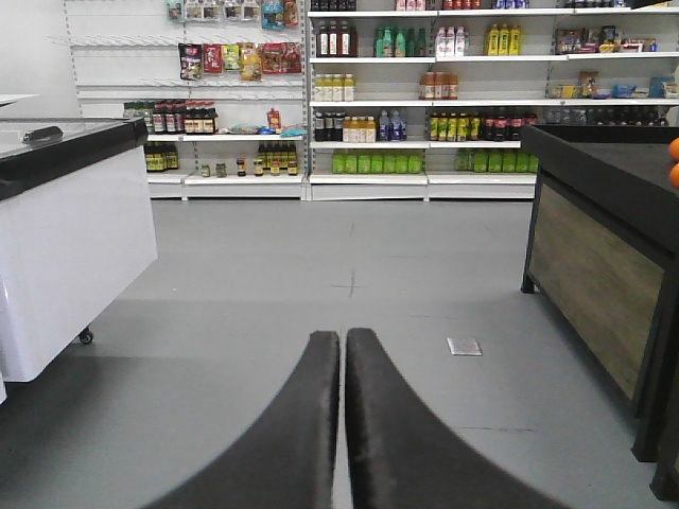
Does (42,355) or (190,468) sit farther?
(190,468)

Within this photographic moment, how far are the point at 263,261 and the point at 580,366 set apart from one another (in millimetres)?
1593

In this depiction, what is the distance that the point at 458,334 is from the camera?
6.680 feet

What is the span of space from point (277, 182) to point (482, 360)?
2.40m

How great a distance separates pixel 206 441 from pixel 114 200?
76.1 centimetres

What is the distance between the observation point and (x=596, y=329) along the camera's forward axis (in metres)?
1.66

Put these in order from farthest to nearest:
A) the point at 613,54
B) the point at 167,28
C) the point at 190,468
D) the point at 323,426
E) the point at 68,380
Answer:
1. the point at 167,28
2. the point at 613,54
3. the point at 68,380
4. the point at 190,468
5. the point at 323,426

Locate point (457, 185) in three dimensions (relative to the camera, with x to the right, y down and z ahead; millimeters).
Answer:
(885, -383, 3836)

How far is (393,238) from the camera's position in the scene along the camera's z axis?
3.12m

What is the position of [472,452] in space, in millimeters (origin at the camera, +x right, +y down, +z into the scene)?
(18, 29, 71)

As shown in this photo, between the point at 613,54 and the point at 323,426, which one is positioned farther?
the point at 613,54

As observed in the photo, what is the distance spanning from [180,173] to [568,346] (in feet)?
10.38

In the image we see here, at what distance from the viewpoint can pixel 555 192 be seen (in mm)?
2012

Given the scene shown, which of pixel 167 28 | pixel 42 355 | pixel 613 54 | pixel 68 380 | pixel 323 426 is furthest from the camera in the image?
pixel 167 28

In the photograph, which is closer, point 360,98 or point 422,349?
point 422,349

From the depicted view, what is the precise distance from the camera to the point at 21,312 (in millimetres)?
1183

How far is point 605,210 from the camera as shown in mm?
1587

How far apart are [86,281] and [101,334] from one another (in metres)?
0.71

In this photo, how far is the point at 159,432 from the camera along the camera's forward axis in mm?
1529

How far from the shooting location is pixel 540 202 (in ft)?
7.13

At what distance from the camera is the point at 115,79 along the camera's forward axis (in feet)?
13.45

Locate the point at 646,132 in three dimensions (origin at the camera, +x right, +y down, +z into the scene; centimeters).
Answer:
(127.8, -43.5, 217.6)

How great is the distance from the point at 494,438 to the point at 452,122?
2760 mm
